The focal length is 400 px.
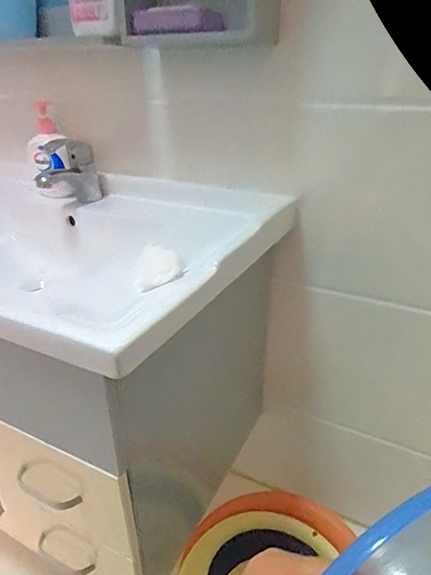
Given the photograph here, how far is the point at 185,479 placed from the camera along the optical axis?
2.815 ft

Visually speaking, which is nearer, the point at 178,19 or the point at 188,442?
the point at 178,19

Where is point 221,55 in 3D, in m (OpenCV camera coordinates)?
(0.010, -0.397, 0.697)

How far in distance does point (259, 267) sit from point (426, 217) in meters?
0.324

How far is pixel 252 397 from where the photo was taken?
867mm

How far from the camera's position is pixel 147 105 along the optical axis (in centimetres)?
83.9

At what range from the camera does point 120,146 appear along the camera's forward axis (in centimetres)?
125.2

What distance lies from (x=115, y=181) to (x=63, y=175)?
0.359 ft

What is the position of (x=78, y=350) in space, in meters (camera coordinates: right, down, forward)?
(-0.125, 0.058, 0.367)

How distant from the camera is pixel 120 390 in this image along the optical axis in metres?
0.742

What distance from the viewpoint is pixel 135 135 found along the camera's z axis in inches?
48.64

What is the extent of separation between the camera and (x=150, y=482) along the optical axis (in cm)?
83.6

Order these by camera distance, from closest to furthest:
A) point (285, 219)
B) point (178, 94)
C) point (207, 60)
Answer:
point (285, 219), point (207, 60), point (178, 94)

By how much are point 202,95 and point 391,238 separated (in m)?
0.462

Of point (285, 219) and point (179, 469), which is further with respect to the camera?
point (179, 469)

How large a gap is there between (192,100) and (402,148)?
40.8 centimetres

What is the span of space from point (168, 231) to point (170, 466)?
19.77 inches

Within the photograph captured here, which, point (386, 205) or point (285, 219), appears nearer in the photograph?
point (285, 219)

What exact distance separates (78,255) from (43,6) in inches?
19.11

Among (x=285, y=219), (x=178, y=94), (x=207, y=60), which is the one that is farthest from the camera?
(x=178, y=94)

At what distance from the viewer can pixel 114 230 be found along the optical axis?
2.800 ft

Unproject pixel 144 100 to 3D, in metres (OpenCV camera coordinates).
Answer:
(-0.145, -0.381, 0.831)

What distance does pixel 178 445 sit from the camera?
32.90 inches
